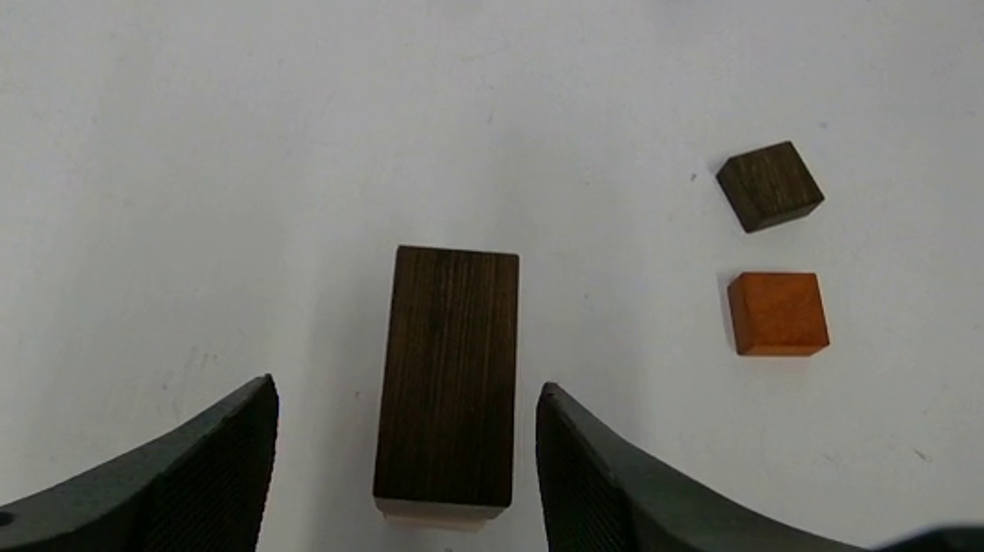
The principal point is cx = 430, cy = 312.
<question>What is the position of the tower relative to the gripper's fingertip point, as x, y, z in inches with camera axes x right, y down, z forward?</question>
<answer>(0.4, 0.0, 0.3)</answer>
